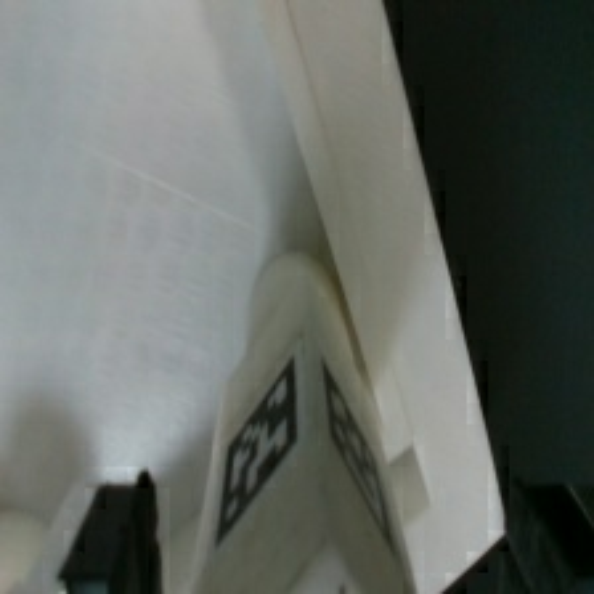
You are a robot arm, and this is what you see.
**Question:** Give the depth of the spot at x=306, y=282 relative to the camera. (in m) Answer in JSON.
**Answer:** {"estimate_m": 0.129}

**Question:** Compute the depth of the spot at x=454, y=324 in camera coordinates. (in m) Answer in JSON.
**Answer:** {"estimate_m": 0.124}

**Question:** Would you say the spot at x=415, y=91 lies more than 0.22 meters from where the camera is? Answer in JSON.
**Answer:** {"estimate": false}

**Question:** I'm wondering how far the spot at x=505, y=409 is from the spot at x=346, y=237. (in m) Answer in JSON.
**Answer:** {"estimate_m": 0.088}

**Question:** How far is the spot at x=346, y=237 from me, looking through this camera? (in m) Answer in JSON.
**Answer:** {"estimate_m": 0.117}

